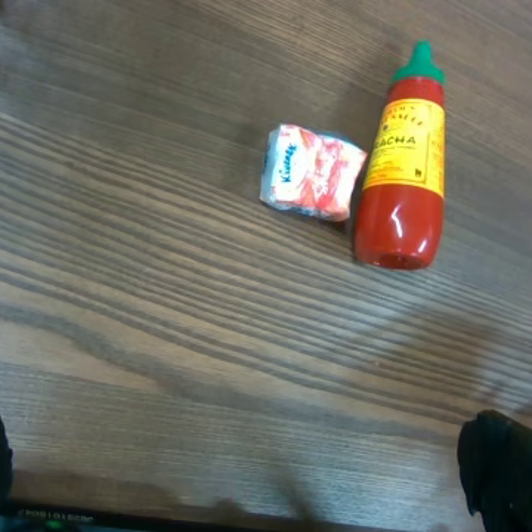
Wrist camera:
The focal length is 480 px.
estimated width of the package (centimetres)	6.6
the bottle maximum length (centimetres)	17.8
width across the bottle (centimetres)	4.9
estimated 3D distance, the bottle at column 399, row 216 to the package at column 315, row 161 (centimetres)	7.0
